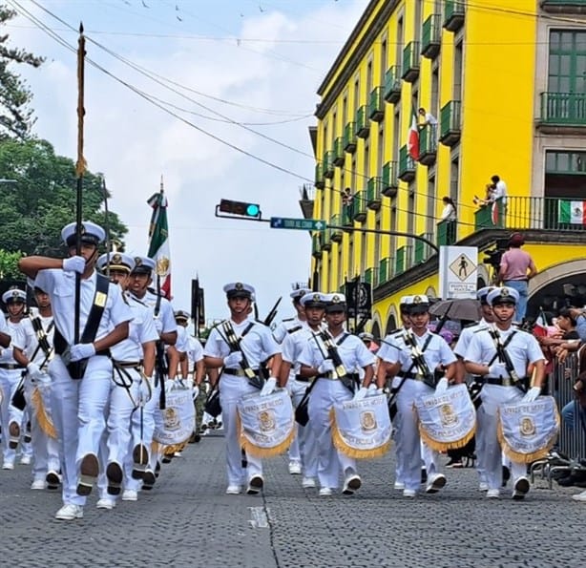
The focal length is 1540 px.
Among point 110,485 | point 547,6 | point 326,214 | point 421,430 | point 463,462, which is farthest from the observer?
point 326,214

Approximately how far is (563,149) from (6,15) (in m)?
23.9

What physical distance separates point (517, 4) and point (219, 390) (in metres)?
28.1

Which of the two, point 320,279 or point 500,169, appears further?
point 320,279

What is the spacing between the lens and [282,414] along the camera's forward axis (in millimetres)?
14320

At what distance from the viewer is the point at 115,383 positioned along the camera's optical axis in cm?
1171

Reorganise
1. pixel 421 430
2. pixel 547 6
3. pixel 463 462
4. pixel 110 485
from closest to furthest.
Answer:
pixel 110 485, pixel 421 430, pixel 463 462, pixel 547 6

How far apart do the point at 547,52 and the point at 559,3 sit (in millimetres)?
1318

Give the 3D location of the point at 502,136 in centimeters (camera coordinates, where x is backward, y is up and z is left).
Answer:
(-4128, 397, -563)

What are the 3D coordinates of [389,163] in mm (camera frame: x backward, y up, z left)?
(-53750, 4206, -3388)

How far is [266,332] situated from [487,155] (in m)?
28.0

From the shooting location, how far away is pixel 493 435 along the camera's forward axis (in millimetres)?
14398

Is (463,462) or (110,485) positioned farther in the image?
(463,462)

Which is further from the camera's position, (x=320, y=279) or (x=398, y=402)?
(x=320, y=279)

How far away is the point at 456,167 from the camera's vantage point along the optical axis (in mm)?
44000

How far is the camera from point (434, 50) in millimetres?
45594

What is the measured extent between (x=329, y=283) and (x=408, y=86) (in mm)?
23705

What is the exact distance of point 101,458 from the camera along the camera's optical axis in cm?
1212

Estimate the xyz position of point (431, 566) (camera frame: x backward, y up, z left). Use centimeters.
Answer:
(-880, -162, -80)

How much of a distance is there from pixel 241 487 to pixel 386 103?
1661 inches

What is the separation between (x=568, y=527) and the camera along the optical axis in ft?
37.4

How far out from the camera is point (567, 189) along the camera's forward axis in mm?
41031

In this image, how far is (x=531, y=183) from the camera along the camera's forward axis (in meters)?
40.8
